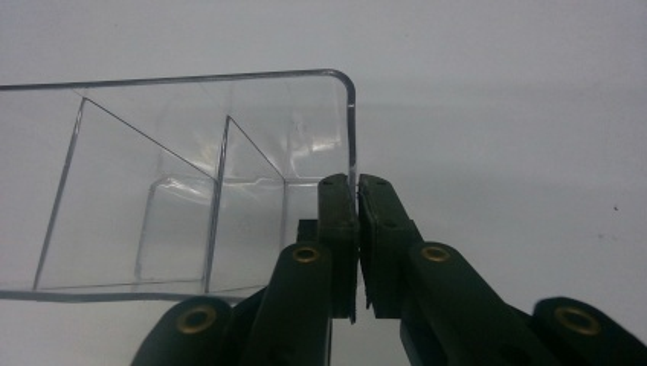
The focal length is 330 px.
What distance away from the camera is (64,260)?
7.86 inches

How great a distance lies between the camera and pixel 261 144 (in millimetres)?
190

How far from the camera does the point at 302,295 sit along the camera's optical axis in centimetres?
6.1

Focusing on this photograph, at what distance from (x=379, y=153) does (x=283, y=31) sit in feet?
0.360

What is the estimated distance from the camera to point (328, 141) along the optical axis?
0.182 metres

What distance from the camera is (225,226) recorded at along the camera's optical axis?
7.22 inches

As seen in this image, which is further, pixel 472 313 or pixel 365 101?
pixel 365 101

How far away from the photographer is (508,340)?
0.050 metres

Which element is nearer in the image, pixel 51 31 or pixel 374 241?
pixel 374 241

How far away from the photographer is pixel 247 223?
0.595 ft

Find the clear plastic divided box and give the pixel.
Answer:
(189, 176)

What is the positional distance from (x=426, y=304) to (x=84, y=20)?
1.046ft

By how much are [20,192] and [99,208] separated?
2.56 inches

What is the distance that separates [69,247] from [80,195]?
0.032m

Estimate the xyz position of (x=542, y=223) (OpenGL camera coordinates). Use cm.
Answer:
(11.0, -2.0, -16.5)

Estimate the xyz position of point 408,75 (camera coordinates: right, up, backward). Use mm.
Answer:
(51, 65, -199)

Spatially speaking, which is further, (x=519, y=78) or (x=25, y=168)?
(x=25, y=168)

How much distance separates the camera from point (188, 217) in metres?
0.190
